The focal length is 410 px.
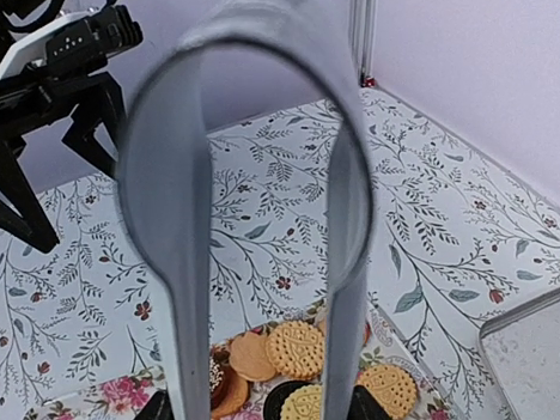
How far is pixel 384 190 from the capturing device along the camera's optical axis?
45.3cm

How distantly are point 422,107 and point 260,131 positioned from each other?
26.6 cm

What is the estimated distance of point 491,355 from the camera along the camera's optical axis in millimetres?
295

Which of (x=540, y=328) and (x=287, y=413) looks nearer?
(x=287, y=413)

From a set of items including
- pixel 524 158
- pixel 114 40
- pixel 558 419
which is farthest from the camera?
pixel 524 158

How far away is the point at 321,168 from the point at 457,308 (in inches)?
9.03

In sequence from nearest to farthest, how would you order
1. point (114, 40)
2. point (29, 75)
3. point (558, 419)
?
point (114, 40)
point (29, 75)
point (558, 419)

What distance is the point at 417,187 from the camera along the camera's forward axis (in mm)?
458

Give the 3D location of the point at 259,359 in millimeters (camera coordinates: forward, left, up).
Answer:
(285, 14, -109)

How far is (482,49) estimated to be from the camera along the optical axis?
46.7 centimetres

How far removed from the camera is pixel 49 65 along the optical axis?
0.623 feet

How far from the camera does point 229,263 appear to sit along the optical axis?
37.8cm

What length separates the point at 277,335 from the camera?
0.962 feet

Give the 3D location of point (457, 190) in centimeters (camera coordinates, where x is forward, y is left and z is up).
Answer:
(45.3, -21.1, 2.1)

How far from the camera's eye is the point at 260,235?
1.331 feet

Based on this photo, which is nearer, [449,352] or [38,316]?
[449,352]

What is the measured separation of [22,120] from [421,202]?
1.287 feet

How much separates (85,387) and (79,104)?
0.728ft

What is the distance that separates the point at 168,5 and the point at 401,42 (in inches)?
14.13

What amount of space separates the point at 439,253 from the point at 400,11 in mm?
393

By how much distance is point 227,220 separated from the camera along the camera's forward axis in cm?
42.0

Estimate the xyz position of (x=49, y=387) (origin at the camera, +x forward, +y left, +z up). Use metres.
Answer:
(0.276, 0.186, -0.148)

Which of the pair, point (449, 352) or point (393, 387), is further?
point (449, 352)
